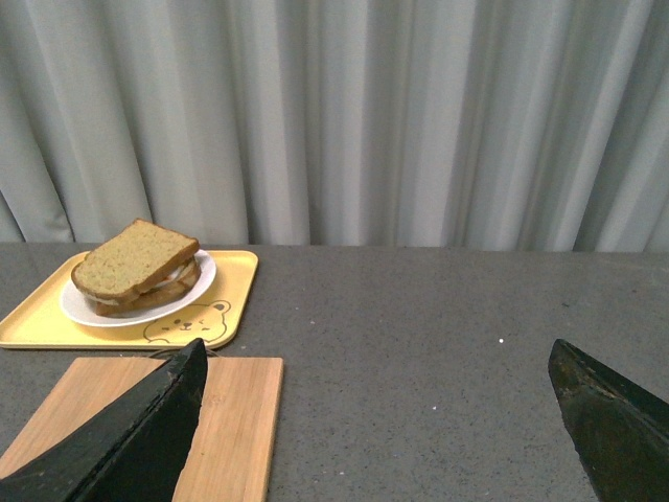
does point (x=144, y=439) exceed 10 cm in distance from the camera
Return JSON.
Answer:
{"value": false}
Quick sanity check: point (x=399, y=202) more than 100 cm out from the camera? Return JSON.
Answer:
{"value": false}
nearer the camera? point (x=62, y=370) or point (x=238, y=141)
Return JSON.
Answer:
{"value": "point (x=62, y=370)"}
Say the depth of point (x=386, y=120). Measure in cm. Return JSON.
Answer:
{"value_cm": 66.1}
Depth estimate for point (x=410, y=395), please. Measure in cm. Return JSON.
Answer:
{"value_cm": 44.5}
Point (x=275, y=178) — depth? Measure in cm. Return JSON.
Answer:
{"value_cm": 69.0}
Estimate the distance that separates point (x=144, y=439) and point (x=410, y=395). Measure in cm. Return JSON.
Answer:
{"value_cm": 40.6}
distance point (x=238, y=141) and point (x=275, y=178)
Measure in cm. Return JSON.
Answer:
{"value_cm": 8.6}
